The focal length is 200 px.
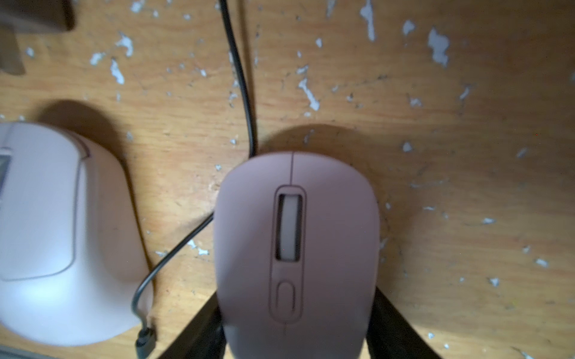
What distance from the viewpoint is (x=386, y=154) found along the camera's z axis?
0.08 metres

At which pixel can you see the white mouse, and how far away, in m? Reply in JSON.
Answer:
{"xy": [62, 232], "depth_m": 0.075}

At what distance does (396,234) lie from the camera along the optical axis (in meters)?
0.09

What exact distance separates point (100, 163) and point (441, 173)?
13.6 centimetres

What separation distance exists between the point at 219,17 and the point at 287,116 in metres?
0.04

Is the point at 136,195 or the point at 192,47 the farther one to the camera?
the point at 136,195

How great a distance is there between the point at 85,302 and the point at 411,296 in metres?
0.14

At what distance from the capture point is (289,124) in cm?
8.0

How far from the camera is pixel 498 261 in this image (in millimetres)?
83

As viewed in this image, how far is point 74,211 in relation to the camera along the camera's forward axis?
0.07 meters

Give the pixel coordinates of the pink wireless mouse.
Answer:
[295, 223]

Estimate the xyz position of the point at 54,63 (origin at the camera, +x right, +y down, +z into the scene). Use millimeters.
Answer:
(-103, -46, 87)

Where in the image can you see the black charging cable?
[241,78]

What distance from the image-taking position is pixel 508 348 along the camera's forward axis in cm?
9.3

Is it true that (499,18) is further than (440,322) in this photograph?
No

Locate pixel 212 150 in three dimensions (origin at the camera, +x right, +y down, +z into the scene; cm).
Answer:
(-3.4, -1.1, 8.8)

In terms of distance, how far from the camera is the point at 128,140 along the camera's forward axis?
0.09 m

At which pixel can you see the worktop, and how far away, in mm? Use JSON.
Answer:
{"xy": [451, 186], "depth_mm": 78}

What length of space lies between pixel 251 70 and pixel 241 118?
0.02 meters

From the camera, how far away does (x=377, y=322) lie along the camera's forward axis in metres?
0.07
